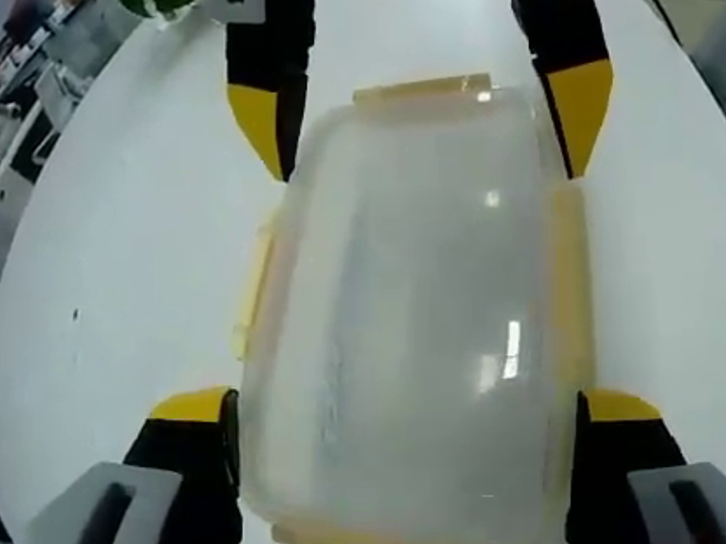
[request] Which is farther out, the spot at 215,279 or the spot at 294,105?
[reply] the spot at 215,279
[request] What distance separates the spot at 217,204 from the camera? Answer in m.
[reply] 0.28 m
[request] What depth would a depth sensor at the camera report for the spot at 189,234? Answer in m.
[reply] 0.29 m
